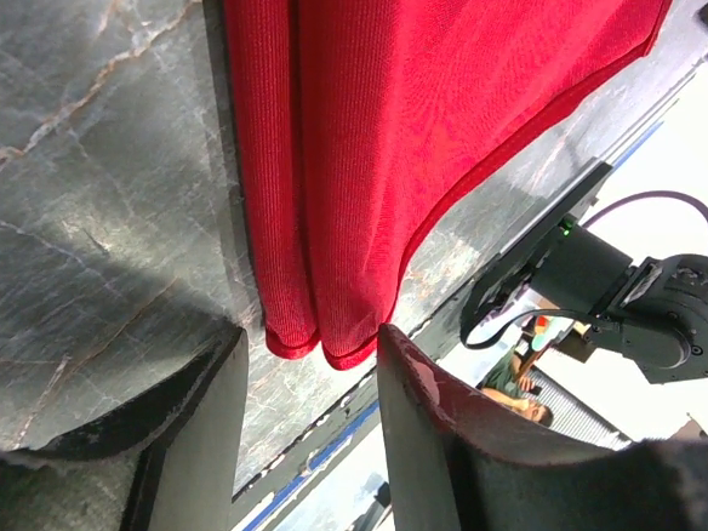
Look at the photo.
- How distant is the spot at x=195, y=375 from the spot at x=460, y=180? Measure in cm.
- Approximately 13.5 centimetres
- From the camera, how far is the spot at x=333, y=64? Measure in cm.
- Approximately 9.1 centimetres
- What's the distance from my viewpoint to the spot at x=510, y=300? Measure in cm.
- Approximately 41.3 centimetres
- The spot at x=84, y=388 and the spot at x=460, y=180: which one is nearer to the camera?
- The spot at x=84, y=388
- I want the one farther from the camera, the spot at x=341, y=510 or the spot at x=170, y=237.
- The spot at x=341, y=510
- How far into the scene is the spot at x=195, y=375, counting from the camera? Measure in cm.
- Approximately 10.1 centimetres
